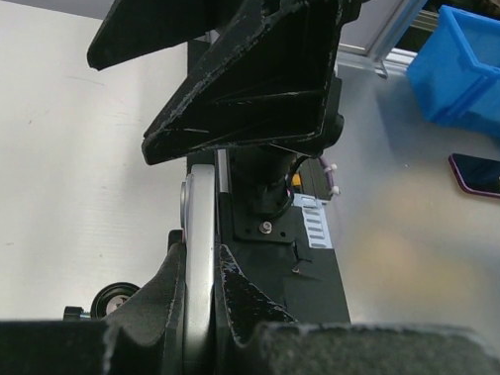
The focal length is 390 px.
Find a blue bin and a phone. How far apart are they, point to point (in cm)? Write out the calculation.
Blue bin: pixel (464, 75), depth ≈ 54.3 cm
Phone: pixel (488, 177), depth ≈ 56.6 cm
Gap across the image ≈ 15.1 cm
Depth gap = 56.6 - 54.3 = 2.3 cm
Straight-line distance = sqrt(gap across the image^2 + depth gap^2) = sqrt(15.1^2 + 2.3^2) = 15.3 cm
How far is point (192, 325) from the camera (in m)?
0.10
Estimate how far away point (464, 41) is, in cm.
54.7
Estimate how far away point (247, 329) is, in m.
0.07
